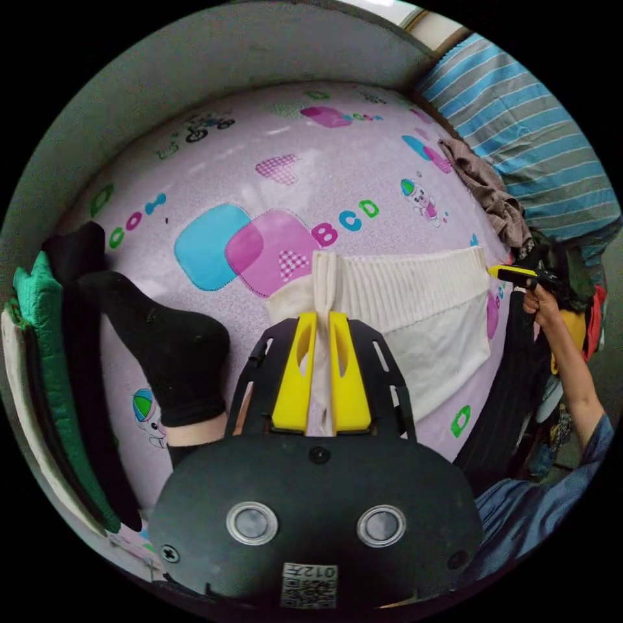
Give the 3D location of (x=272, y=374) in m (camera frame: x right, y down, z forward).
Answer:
(-0.020, 0.026, 0.079)

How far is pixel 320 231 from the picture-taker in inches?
10.82

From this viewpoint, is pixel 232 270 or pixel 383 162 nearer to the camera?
pixel 232 270

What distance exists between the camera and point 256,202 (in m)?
0.25

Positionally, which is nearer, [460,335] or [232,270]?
[232,270]

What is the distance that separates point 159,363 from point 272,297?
0.16 meters

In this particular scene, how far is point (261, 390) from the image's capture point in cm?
7.2

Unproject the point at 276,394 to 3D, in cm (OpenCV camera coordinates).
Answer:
(-1.6, 3.2, 7.1)

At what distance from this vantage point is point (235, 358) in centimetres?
23.7

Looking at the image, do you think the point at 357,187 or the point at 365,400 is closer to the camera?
the point at 365,400

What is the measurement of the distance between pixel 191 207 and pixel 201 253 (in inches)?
3.76

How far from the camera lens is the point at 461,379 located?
328 mm

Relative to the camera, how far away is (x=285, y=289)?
24.5 centimetres

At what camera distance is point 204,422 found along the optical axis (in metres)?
0.15

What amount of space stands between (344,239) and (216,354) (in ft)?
0.83

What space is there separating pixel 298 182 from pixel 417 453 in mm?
371

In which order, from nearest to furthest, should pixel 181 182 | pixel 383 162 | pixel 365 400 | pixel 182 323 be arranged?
pixel 365 400 < pixel 182 323 < pixel 181 182 < pixel 383 162

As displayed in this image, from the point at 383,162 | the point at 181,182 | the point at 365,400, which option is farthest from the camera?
the point at 383,162

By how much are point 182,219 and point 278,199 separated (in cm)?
16.5

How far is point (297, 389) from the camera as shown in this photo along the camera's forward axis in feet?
0.24

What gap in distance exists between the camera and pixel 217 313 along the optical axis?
0.23 metres

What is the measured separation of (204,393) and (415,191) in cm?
56.0

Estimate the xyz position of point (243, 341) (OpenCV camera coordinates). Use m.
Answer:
(-0.101, 0.034, 0.241)
